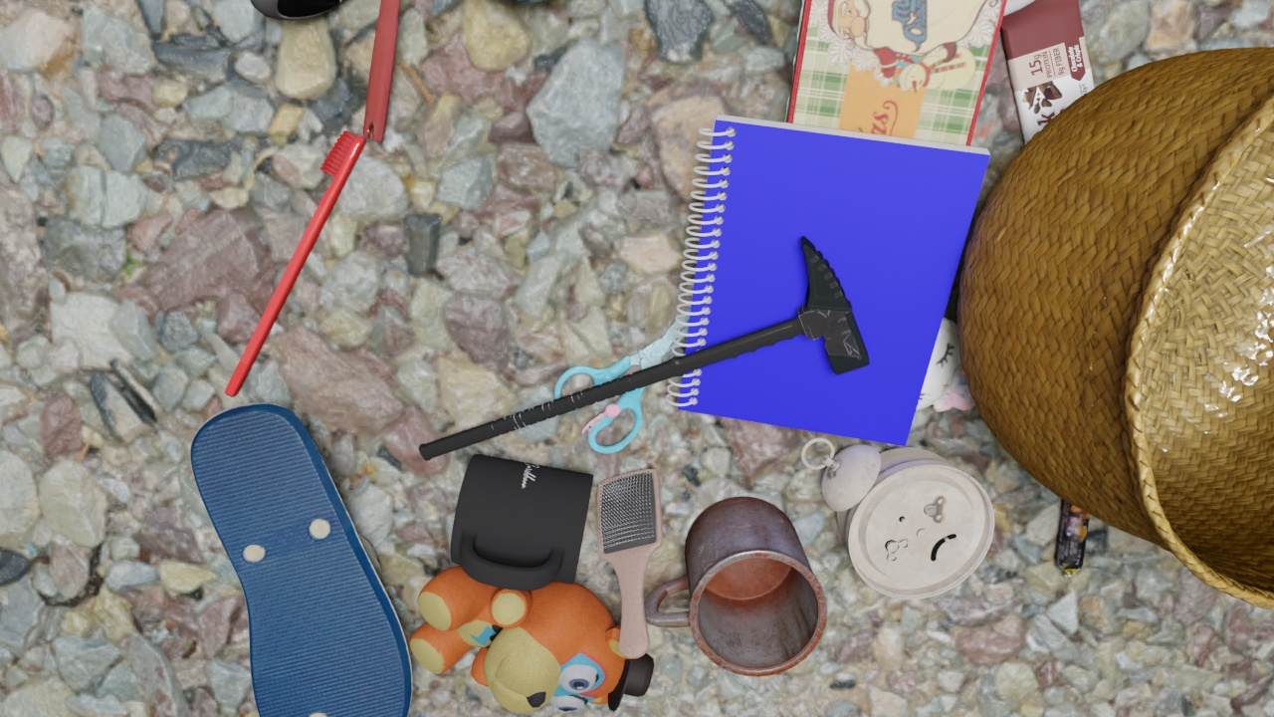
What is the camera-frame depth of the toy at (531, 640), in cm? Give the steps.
Opposite edges: (413, 632), (653, 667)
Actual size across the line of sight ≈ 17.6 cm
Size in the image = √((653 − 413)² + (667 − 632)²) = 243 px
Focal length ≈ 910 px
Distance = focal length × actual size / size in the image = 910 × 17.6 / 243 = 65.9 cm
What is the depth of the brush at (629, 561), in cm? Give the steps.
Opposite edges: (628, 472), (633, 659)
Actual size across the line of sight ≈ 13.0 cm
Size in the image = √((633 − 628)² + (659 − 472)²) = 187 px
Distance = focal length × actual size / size in the image = 910 × 13.0 / 187 = 63.3 cm
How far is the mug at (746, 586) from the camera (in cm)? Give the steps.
Opposite edges: (685, 542), (824, 630)
Actual size across the line of sight ≈ 11.6 cm
Size in the image = √((824 − 685)² + (630 − 542)²) = 165 px
Distance = focal length × actual size / size in the image = 910 × 11.6 / 165 = 64.0 cm
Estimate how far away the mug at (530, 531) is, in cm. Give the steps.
Opposite edges: (455, 515), (583, 537)
Actual size across the line of sight ≈ 9.0 cm
Size in the image = √((583 − 455)² + (537 − 515)²) = 130 px
Distance = focal length × actual size / size in the image = 910 × 9.0 / 130 = 63.0 cm
